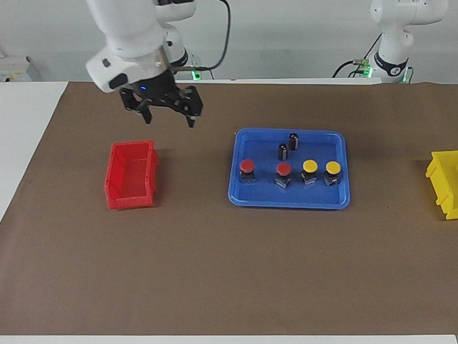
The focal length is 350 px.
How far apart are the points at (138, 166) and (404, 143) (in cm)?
80.6
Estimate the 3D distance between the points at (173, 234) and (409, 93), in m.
0.892
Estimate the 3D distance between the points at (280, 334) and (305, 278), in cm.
13.8
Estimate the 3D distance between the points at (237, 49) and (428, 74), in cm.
113.1
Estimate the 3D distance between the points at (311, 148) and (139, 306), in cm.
61.9
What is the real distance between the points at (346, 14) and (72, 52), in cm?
143.8
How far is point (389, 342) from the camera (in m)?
0.774
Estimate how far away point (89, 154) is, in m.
1.050
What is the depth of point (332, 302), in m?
0.823
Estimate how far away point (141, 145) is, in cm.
100.2
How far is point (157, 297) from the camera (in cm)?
82.2
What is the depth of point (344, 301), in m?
0.826
